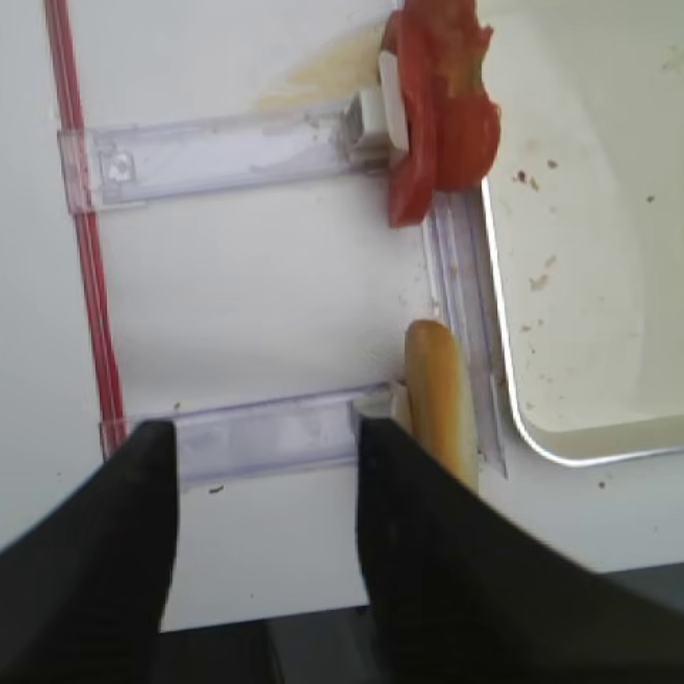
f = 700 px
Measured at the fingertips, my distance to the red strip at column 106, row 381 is 22.7 cm.
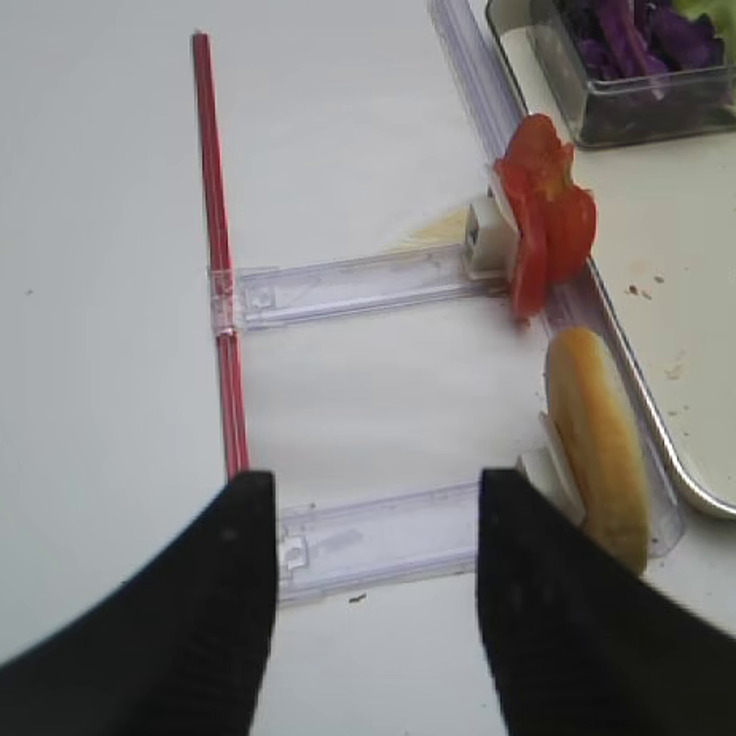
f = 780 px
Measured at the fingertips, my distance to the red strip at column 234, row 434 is 25.2 cm.
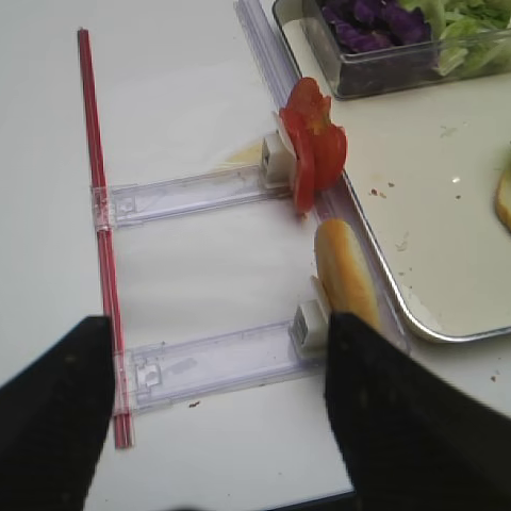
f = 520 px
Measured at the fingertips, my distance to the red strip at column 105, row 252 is 27.6 cm.
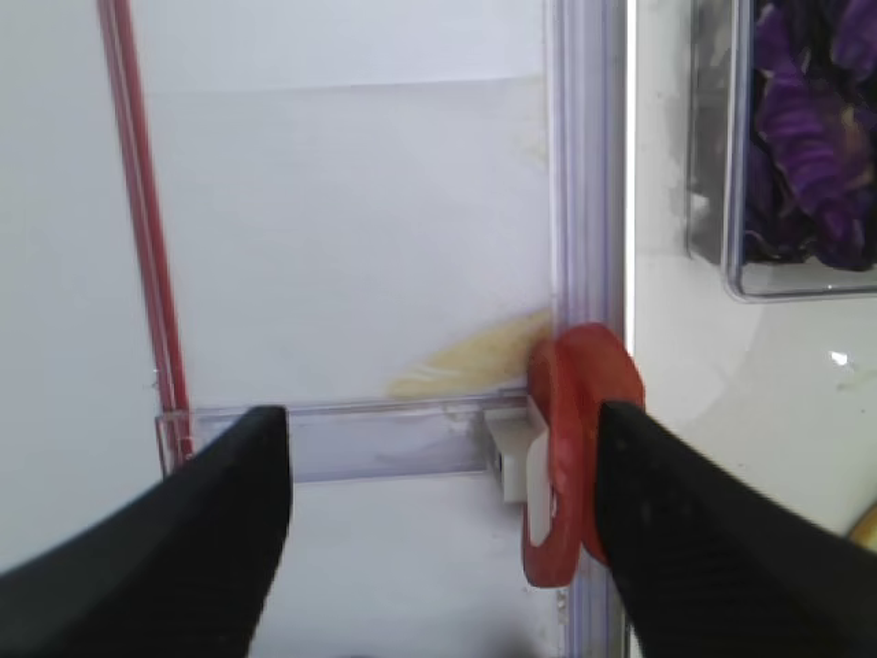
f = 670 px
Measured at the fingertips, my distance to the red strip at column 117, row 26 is 21.4 cm.
